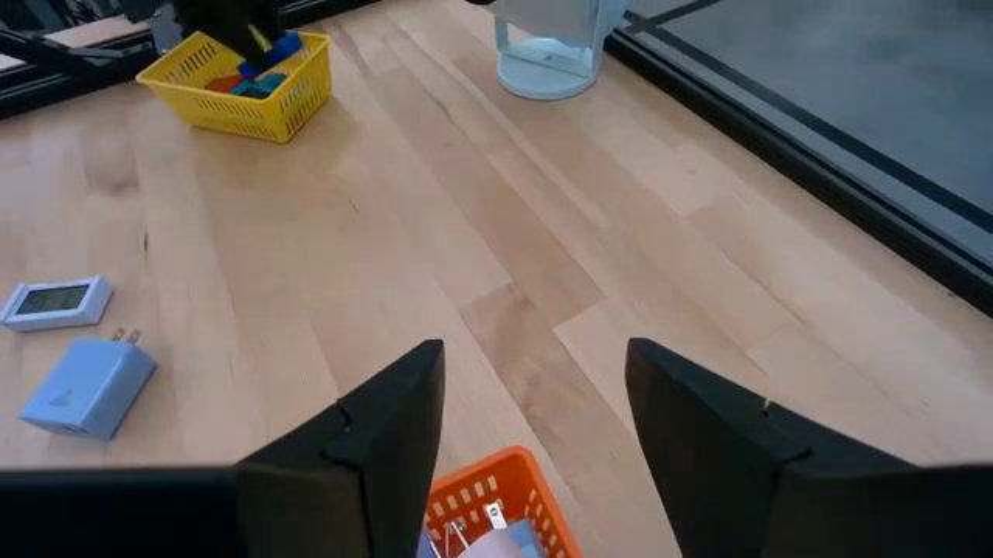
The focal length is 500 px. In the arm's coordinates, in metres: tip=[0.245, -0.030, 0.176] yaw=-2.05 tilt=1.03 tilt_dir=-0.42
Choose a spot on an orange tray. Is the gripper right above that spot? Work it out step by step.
Orange tray: pixel (505, 481)
Spot straight below the gripper: (549, 512)
Error right in the picture ~ -0.020 m
Error up in the picture ~ 0.018 m
Picture right, in the arm's axes = (cos(yaw), sin(yaw)) = (cos(-2.05), sin(-2.05)) = (-0.461, -0.887)
Picture up, in the arm's axes = (-sin(yaw), cos(yaw)) = (0.887, -0.461)
Move = error right * picture right + error up * picture up = -0.020 * (-0.461, -0.887) + 0.018 * (0.887, -0.461) = (0.025, 0.009) m
New position = tip + move = (0.245, -0.030) + (0.025, 0.009) = (0.270, -0.021) m
Length of the move = sqrt(0.025**2 + 0.009**2) = 0.027 m
Lined up (within 0.02 m)? 0.027 >= 0.02, so no
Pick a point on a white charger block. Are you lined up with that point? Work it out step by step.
White charger block: pixel (81, 402)
Spot straight below the gripper: (549, 512)
Error right in the picture ~ -0.276 m
Error up in the picture ~ 0.071 m
Picture right, in the arm's axes = (cos(yaw), sin(yaw)) = (cos(-2.05), sin(-2.05)) = (-0.461, -0.887)
Picture up, in the arm's axes = (-sin(yaw), cos(yaw)) = (0.887, -0.461)
Move = error right * picture right + error up * picture up = -0.276 * (-0.461, -0.887) + 0.071 * (0.887, -0.461) = (0.190, 0.212) m
New position = tip + move = (0.245, -0.030) + (0.190, 0.212) = (0.435, 0.182) m
Length of the move = sqrt(0.190**2 + 0.212**2) = 0.285 m
Lined up (within 0.02 m)? 0.285 >= 0.02, so no
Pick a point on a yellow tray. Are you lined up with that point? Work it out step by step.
Yellow tray: pixel (267, 118)
Spot straight below the gripper: (549, 512)
Error right in the picture ~ -0.236 m
Error up in the picture ~ 0.343 m
Picture right, in the arm's axes = (cos(yaw), sin(yaw)) = (cos(-2.05), sin(-2.05)) = (-0.461, -0.887)
Picture up, in the arm's axes = (-sin(yaw), cos(yaw)) = (0.887, -0.461)
Move = error right * picture right + error up * picture up = -0.236 * (-0.461, -0.887) + 0.343 * (0.887, -0.461) = (0.413, 0.051) m
New position = tip + move = (0.245, -0.030) + (0.413, 0.051) = (0.658, 0.021) m
Length of the move = sqrt(0.413**2 + 0.051**2) = 0.416 m
Lined up (within 0.02 m)? 0.416 >= 0.02, so no
